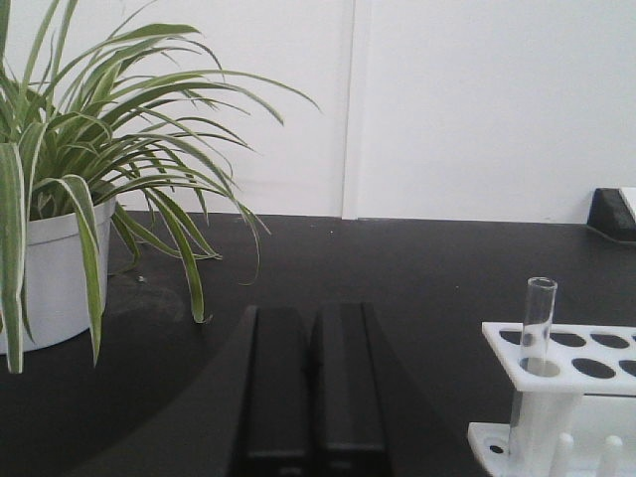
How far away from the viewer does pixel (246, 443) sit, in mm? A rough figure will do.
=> It's 75 mm away.
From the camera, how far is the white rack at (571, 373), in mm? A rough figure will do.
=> Close to 294 mm.
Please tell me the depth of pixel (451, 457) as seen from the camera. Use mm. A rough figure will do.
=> Around 67 mm.
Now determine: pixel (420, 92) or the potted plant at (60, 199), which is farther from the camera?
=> Pixel (420, 92), it's more distant.
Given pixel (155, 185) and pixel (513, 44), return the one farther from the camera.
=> Pixel (513, 44) is farther.
